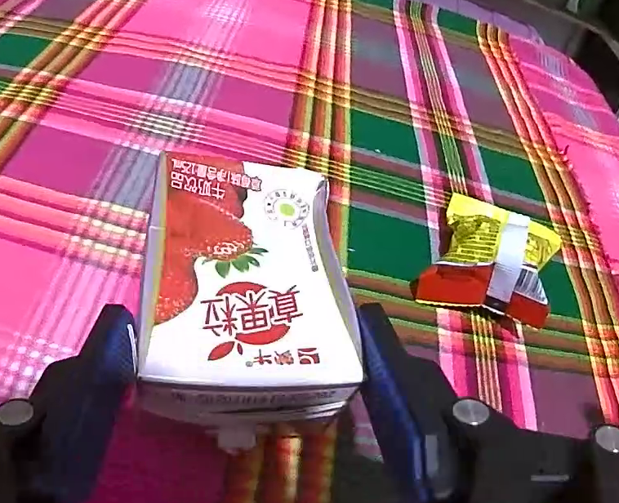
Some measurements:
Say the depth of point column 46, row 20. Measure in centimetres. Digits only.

25.3

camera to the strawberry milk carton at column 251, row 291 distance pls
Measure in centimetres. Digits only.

11.5

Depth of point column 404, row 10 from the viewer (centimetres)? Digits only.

37.5

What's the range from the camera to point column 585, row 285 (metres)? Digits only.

0.217

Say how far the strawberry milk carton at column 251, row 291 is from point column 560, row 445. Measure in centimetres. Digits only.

7.4

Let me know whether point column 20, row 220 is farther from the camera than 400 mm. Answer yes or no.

No

